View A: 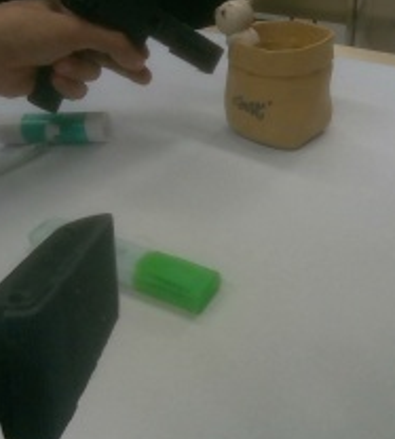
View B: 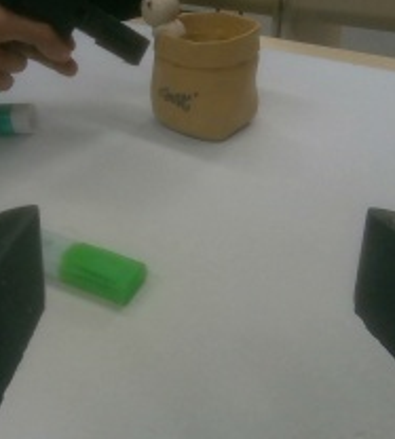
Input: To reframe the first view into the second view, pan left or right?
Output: Right
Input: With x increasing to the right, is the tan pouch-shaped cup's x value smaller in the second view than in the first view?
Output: Yes
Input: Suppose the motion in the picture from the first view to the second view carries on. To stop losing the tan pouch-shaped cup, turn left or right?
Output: Left
